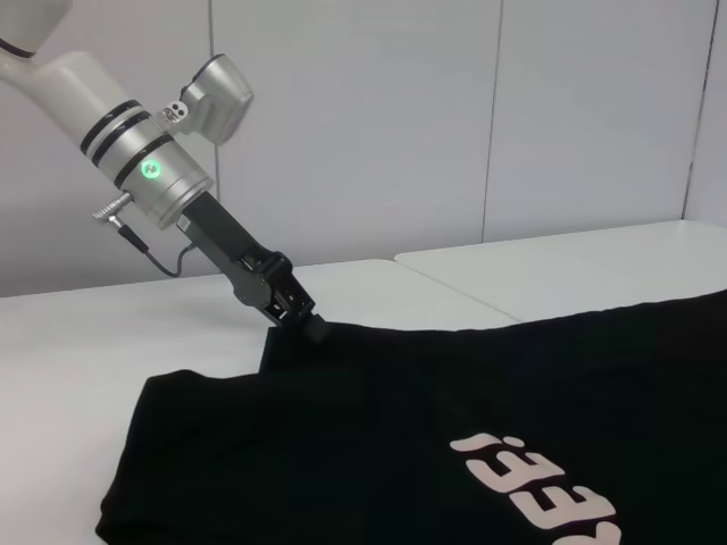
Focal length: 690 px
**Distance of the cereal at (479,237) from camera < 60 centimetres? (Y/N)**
not in the image

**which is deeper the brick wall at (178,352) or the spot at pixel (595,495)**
no brick wall visible

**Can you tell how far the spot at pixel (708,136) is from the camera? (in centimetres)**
115.9 centimetres

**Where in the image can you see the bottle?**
no bottle in view

